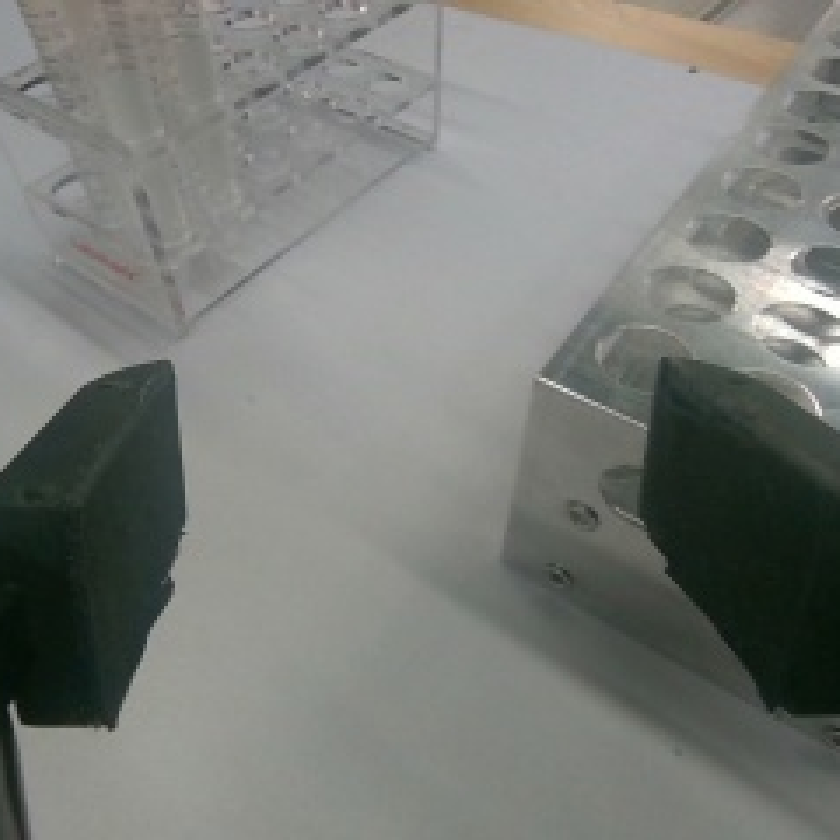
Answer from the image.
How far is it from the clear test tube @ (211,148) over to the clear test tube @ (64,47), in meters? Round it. Straight line: 0.05 m.
